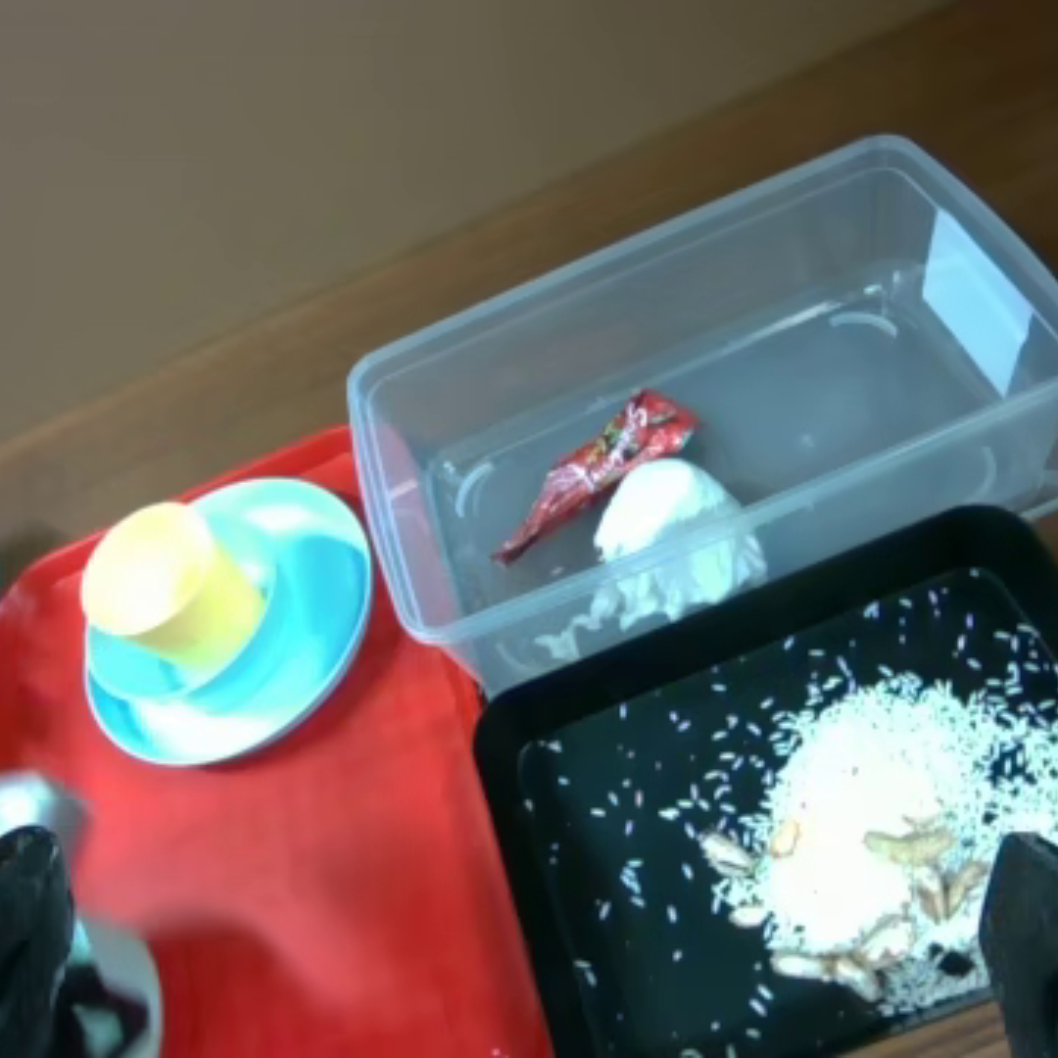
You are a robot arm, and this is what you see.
Which one is deeper in the image, the small yellow plastic cup or the black tray at pixel (648,980)?
Answer:
small yellow plastic cup
Tell me the width of the small yellow plastic cup in the real world. (in mm) Number only.
Answer:
93
Say the depth of the red tray at pixel (295,865). (in mm) Number only.
Answer:
472
What's the spatial distance between the small yellow plastic cup at pixel (166,589) and the red tray at pixel (295,865), in mm? Number only.
Answer:
151
